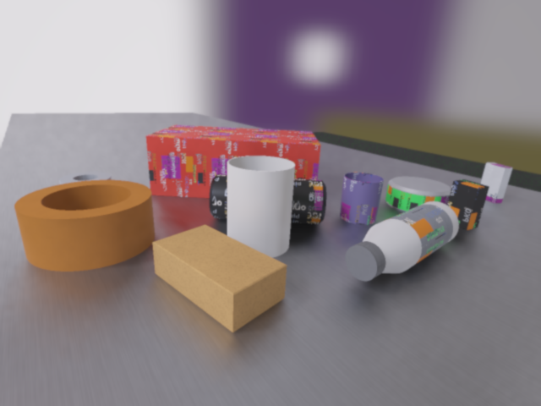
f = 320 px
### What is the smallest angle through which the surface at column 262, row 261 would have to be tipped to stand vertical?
90 deg

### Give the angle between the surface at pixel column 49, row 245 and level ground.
90 deg

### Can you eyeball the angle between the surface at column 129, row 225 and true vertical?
0 deg

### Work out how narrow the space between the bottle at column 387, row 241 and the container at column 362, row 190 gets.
4 cm

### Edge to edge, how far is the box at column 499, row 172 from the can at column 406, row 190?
10 cm

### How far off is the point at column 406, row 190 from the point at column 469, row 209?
8 cm

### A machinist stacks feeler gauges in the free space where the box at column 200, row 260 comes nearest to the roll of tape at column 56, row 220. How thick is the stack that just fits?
4 cm

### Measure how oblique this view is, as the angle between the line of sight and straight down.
70 deg

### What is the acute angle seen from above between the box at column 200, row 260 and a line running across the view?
42 deg

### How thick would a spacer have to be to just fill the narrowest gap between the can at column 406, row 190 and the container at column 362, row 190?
4 cm

